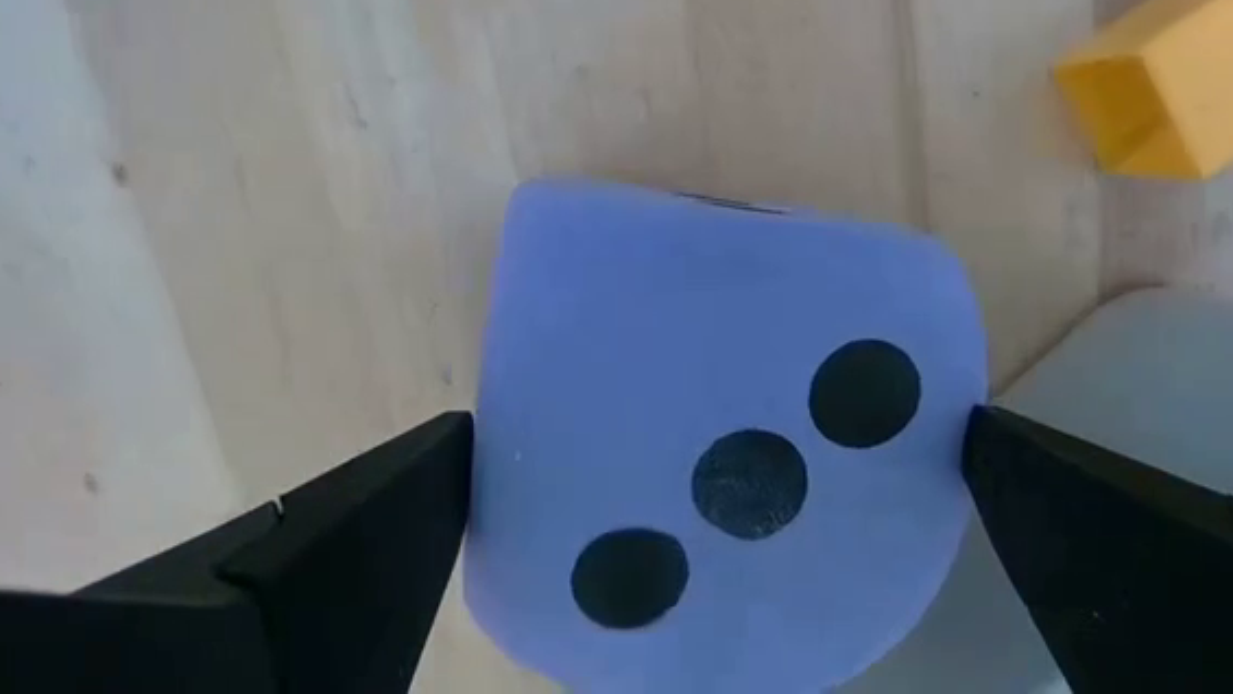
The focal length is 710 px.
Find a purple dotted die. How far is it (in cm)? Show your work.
Location: (734, 385)
Endpoints: (477, 420), (966, 489)
Size in pixels = sqrt((966 - 477)^2 + (489 - 420)^2) = 494 px
Actual size: about 7.4 cm
Depth = focal length * actual size / size in pixels = 710 * 7.4 / 494 = 10.6 cm
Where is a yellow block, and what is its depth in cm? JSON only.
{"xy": [1214, 64], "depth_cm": 13.8}
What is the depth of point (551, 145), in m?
0.17
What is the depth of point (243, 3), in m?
0.16
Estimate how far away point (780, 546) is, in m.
0.11
